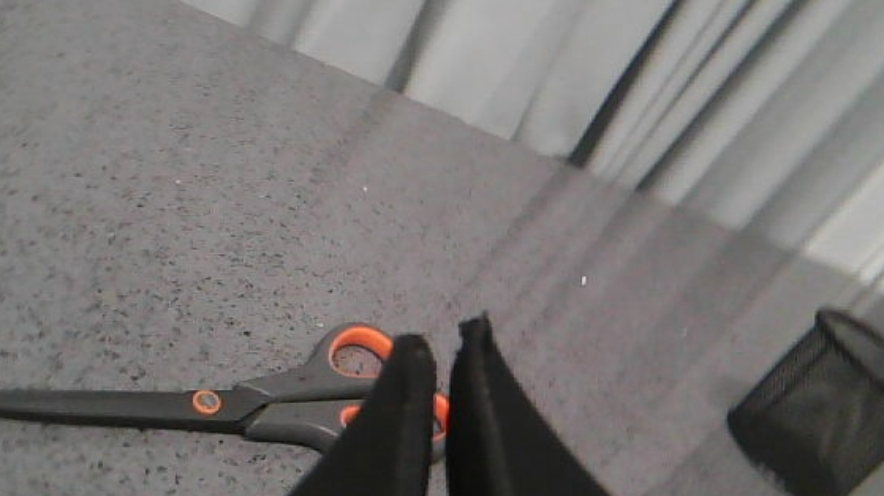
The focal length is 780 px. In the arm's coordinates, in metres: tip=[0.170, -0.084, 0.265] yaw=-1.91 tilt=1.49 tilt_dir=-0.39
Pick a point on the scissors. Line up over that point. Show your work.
Scissors: at (304, 405)
Going straight down, the gripper lands: below the image
Error right in the image ~ 0.029 m
Error up in the image ~ 0.150 m
Image right, in the arm's axes = (cos(yaw), sin(yaw)) = (cos(-1.91), sin(-1.91)) = (-0.333, -0.943)
Image up, in the arm's axes = (-sin(yaw), cos(yaw)) = (0.943, -0.333)
Move = error right * image right + error up * image up = 0.029 * (-0.333, -0.943) + 0.150 * (0.943, -0.333) = (0.132, -0.077) m
Target = tip + move = (0.170, -0.084) + (0.132, -0.077) = (0.302, -0.161) m
Distance to move = sqrt(0.132**2 + (-0.077)**2) = 0.153 m
Lined up before the move (within 0.02 m)? 0.153 >= 0.02, so no
